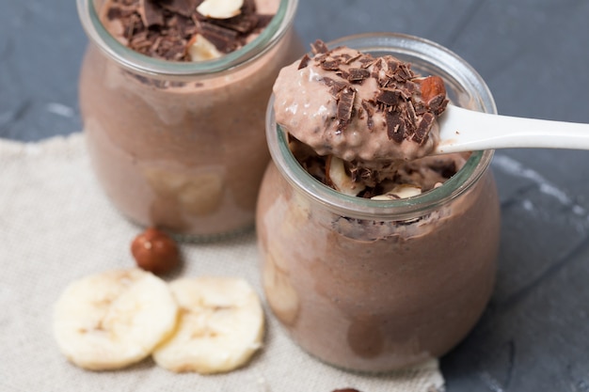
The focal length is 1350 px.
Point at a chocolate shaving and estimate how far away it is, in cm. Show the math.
Pixel: (238, 23)
Edges: (209, 22), (258, 22)
Size in pixels = 258 - 209 = 49 px
Actual size: about 1.4 cm
Depth = focal length * actual size / size in pixels = 1350 * 1.4 / 49 = 38.6 cm
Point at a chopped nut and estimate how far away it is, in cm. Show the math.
Pixel: (342, 177)
Edges: (326, 160), (356, 195)
Size in pixels = sqrt((356 - 326)^2 + (195 - 160)^2) = 46 px
Actual size: about 1.2 cm
Depth = focal length * actual size / size in pixels = 1350 * 1.2 / 46 = 35.2 cm
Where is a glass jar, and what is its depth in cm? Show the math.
Pixel: (380, 245)
Edges: (338, 367), (448, 51)
Size in pixels = sqrt((448 - 338)^2 + (367 - 51)^2) = 335 px
Actual size: about 9.2 cm
Depth = focal length * actual size / size in pixels = 1350 * 9.2 / 335 = 37.1 cm
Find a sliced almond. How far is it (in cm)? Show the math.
Pixel: (399, 193)
Edges: (371, 198), (421, 188)
Size in pixels = sqrt((421 - 371)^2 + (198 - 188)^2) = 51 px
Actual size: about 1.4 cm
Depth = focal length * actual size / size in pixels = 1350 * 1.4 / 51 = 37.1 cm
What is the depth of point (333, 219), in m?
0.359
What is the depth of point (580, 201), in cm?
43.9
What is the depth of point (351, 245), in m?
0.359
